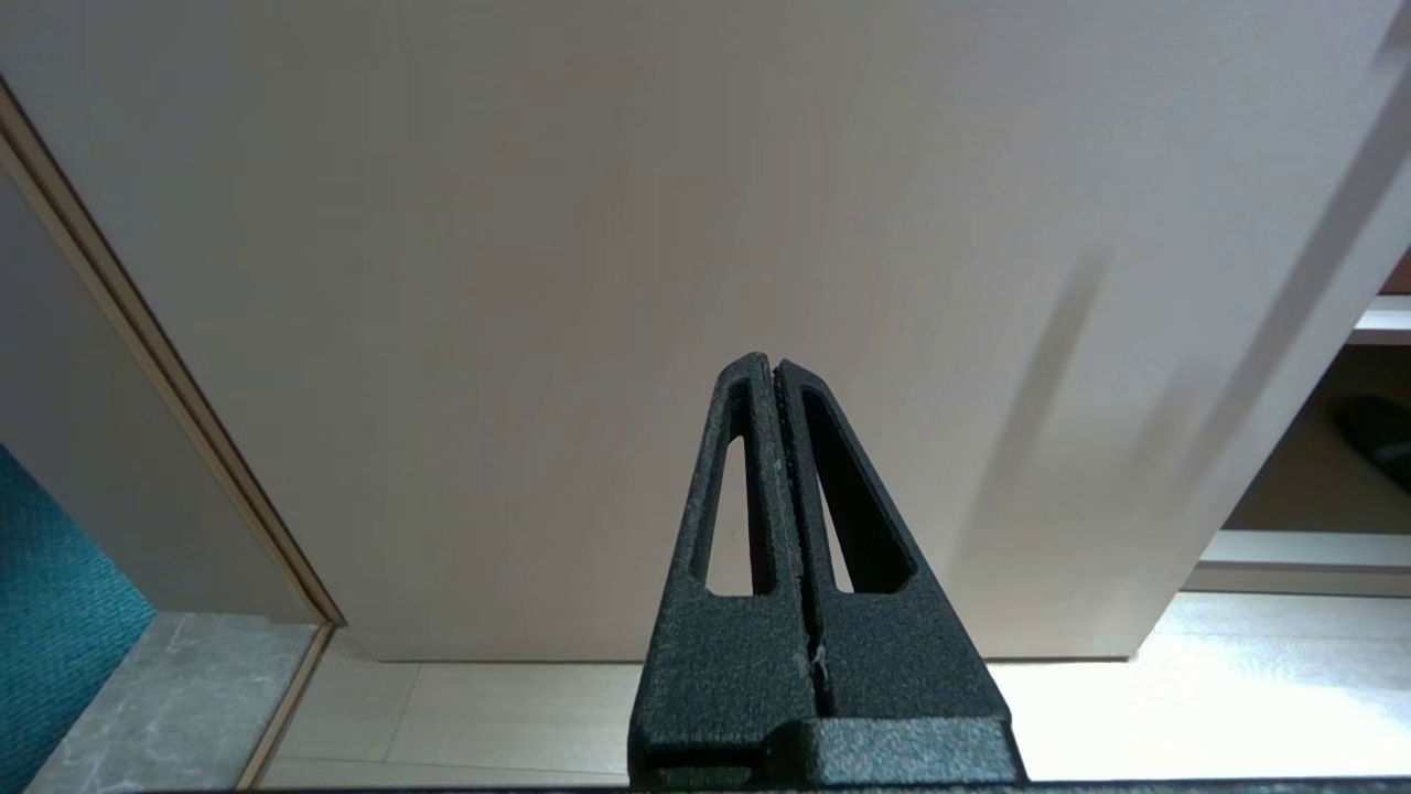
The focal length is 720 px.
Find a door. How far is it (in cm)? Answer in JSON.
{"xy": [616, 220], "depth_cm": 50.6}
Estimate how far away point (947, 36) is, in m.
0.428
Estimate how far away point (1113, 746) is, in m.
0.792
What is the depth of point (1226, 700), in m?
0.826
